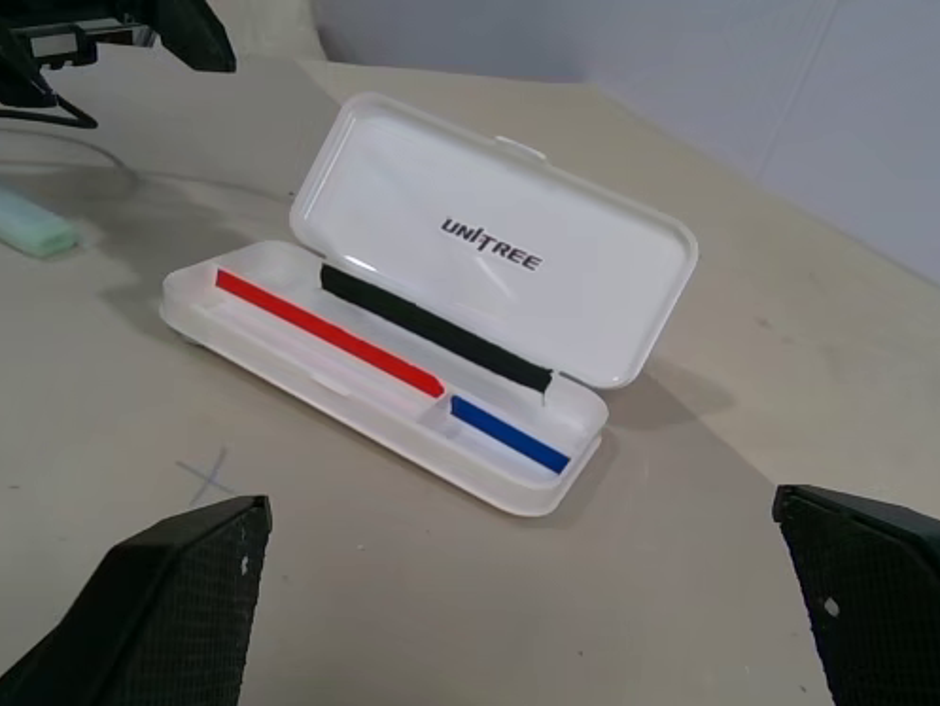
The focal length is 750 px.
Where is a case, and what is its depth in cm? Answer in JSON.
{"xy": [452, 218], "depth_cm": 31.9}
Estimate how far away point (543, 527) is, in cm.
28.0
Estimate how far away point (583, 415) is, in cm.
31.4
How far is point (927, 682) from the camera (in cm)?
7.0
